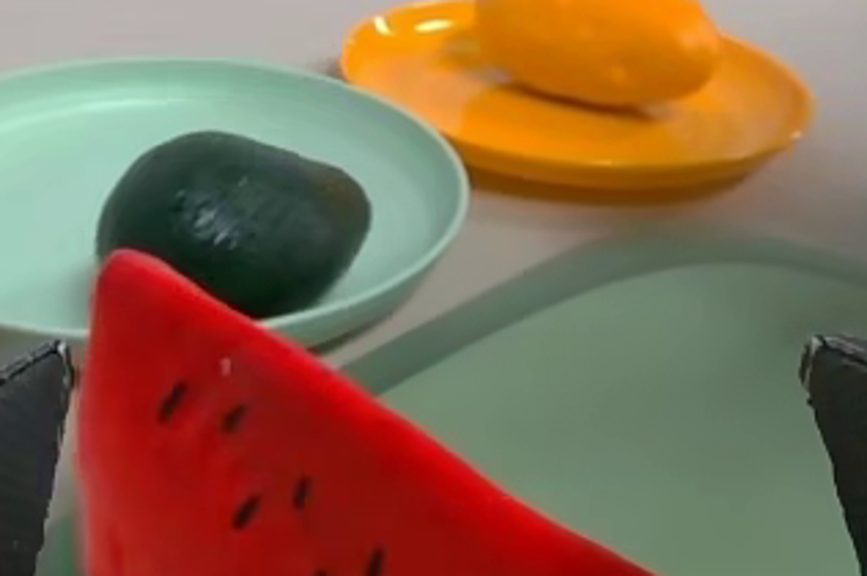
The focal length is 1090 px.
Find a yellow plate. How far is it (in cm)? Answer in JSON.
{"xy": [412, 56], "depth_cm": 48.2}
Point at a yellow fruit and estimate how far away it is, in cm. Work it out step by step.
Position in the image: (583, 28)
Endpoints: (479, 24), (720, 40)
Apparent size = √((720 - 479)² + (40 - 24)²) = 242 px
Real size ≈ 9.5 cm
Distance = focal length · real size / apparent size = 1090 · 9.5 / 242 = 42.8 cm
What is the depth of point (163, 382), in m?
0.169
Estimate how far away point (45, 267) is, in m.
0.318
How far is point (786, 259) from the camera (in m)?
0.352
